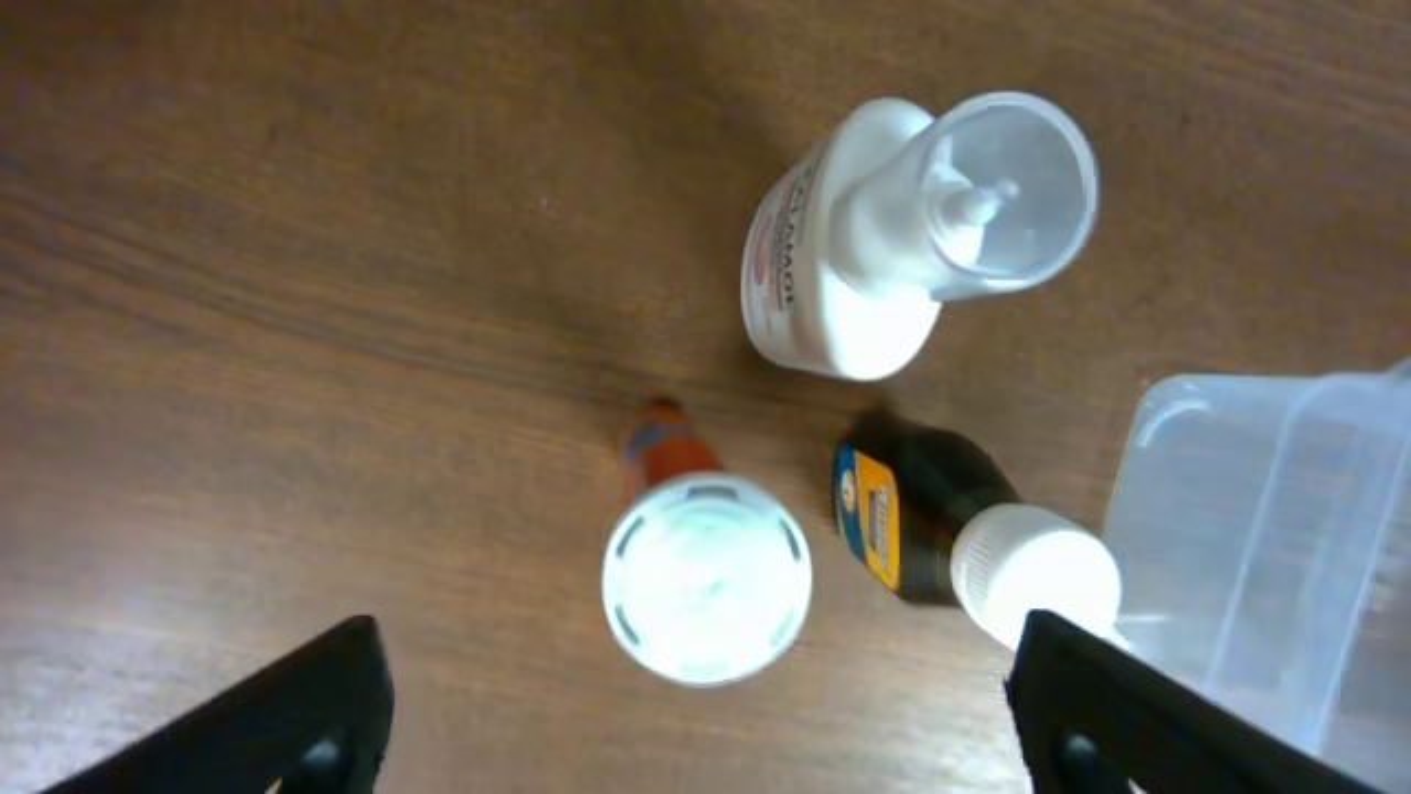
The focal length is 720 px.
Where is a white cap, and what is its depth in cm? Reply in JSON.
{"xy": [708, 570], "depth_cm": 11.6}
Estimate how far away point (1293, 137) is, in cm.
26.7
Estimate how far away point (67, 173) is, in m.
0.22
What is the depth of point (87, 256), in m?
0.23
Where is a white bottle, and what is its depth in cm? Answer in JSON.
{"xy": [933, 210], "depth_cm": 10.7}
